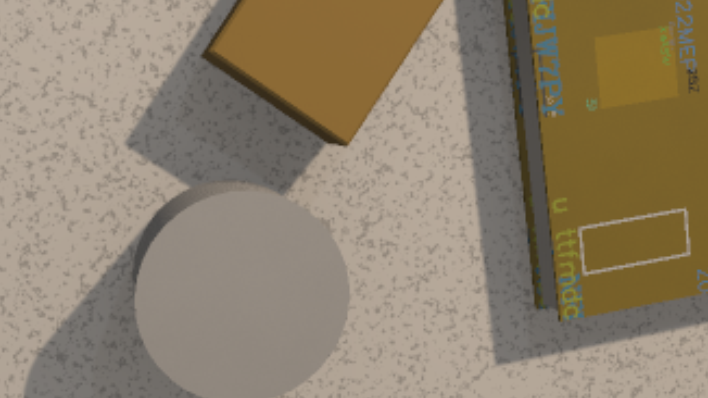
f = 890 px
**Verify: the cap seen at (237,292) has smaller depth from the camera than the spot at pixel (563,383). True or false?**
true

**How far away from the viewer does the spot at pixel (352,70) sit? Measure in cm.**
20.8 cm

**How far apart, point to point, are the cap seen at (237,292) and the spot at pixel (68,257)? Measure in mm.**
49 mm

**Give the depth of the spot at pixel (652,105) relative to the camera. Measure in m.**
0.238 m

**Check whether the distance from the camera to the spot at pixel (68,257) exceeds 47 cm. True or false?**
false

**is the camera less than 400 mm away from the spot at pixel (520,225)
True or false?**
true

